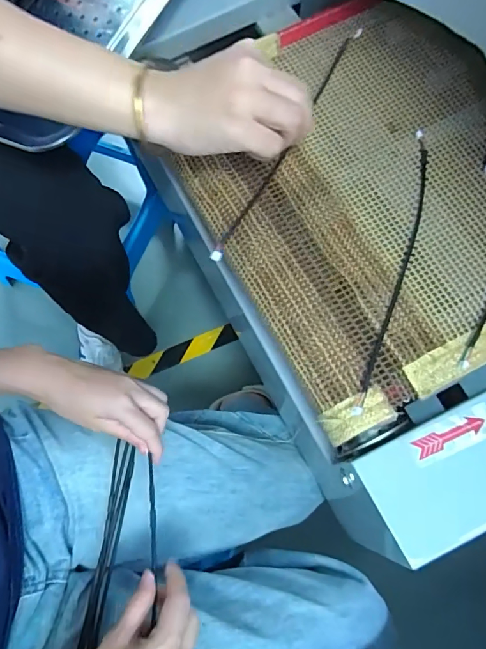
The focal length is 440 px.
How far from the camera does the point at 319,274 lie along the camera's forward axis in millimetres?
401

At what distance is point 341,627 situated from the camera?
36.2cm

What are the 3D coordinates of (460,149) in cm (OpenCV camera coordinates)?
(20.3, -16.2, 45.3)

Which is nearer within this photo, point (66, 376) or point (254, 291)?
point (66, 376)

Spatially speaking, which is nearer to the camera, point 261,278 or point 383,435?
point 383,435

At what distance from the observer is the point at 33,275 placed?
53.3cm

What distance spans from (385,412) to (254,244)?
0.185 m

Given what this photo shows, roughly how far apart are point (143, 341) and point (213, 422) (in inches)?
8.85

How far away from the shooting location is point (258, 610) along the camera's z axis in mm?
373

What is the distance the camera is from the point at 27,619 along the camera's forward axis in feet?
1.128

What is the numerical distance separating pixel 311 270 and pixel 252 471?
0.223 meters

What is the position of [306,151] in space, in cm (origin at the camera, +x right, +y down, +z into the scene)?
(5.9, -16.2, 44.5)

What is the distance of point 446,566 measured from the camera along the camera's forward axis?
95.1 centimetres

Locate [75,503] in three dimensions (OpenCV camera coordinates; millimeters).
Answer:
(-158, 169, 392)

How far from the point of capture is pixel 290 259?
40.8 centimetres

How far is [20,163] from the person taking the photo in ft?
1.490

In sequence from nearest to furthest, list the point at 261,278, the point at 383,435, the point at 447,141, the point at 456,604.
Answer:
the point at 383,435
the point at 261,278
the point at 447,141
the point at 456,604

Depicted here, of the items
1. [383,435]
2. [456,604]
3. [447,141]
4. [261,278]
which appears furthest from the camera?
[456,604]

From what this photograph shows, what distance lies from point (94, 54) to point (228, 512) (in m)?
0.422

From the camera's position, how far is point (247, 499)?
460mm

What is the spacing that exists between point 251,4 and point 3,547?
0.586 m

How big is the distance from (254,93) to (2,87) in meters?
0.182

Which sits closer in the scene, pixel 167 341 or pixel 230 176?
pixel 230 176
